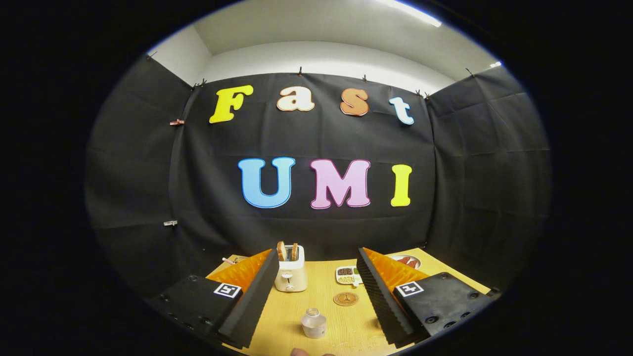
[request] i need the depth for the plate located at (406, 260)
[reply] Close to 67.0 cm.
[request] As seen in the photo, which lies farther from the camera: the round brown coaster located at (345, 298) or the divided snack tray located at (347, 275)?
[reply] The divided snack tray.
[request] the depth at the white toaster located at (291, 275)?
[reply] Close to 47.5 cm.
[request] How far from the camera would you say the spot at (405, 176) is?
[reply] It's roughly 97.0 cm from the lens.
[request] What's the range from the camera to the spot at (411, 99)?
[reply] It's 103.5 cm away.
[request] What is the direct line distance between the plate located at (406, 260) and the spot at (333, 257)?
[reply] Around 42.6 cm, point to point.
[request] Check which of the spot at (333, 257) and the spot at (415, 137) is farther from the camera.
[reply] The spot at (415, 137) is deeper.
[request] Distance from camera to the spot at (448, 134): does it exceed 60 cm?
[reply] yep
